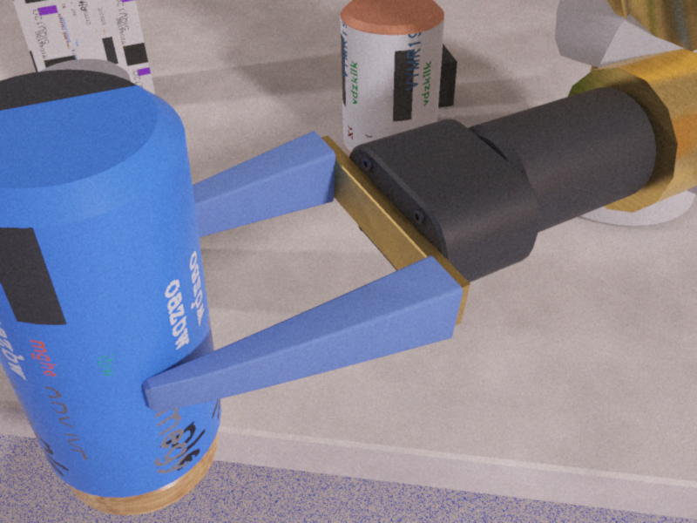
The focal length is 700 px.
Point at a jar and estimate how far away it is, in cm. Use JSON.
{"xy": [102, 285], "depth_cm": 16.8}
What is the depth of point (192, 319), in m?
0.203
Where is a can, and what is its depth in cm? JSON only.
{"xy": [389, 67], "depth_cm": 48.4}
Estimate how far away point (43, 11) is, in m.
0.557
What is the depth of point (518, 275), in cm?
43.9
